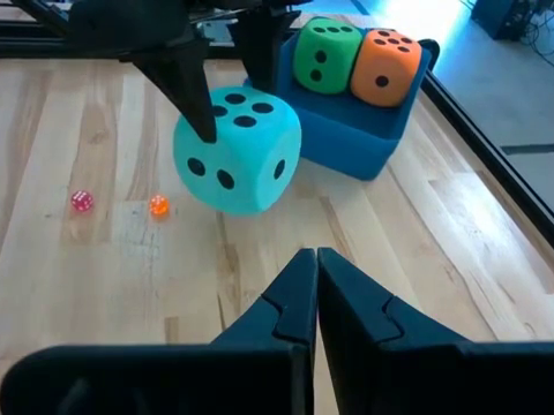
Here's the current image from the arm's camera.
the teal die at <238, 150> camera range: 10.6 in.
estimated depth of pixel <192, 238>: 13.9 in.
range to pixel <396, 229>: 15.3 in.
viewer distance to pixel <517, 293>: 13.8 in.
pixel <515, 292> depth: 13.9 in.
